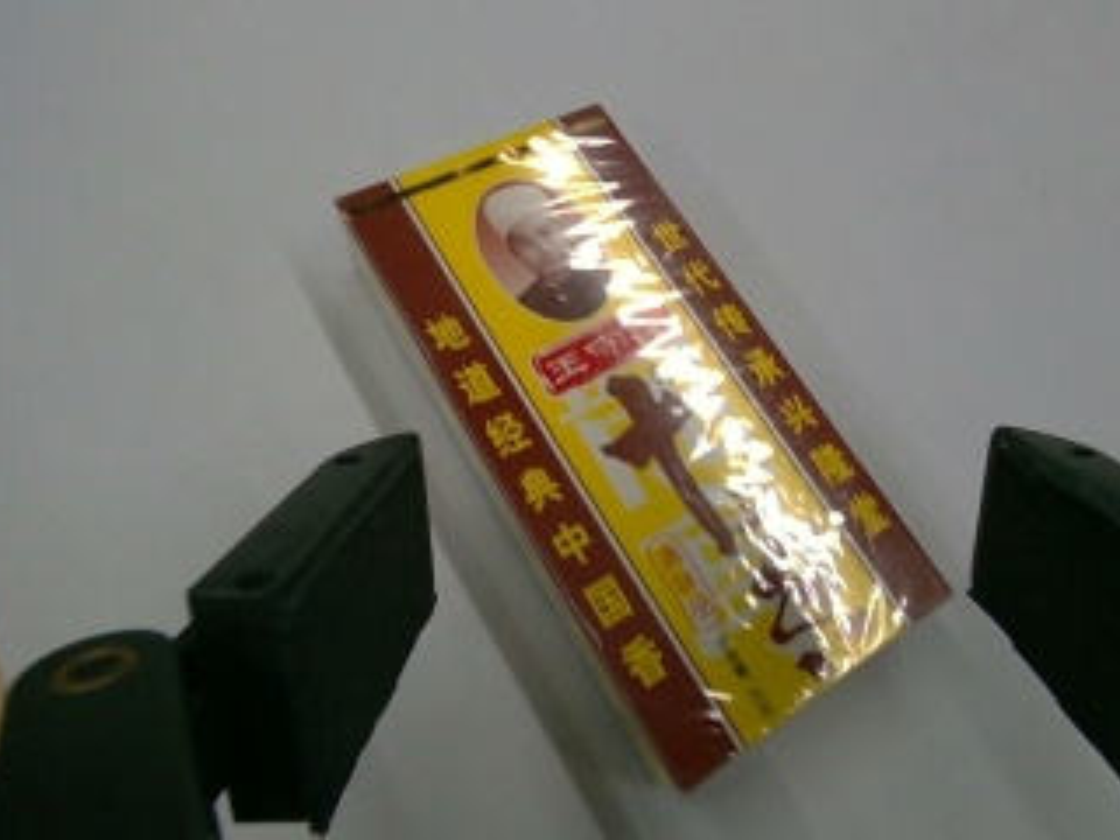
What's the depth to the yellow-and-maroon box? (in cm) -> 12.7
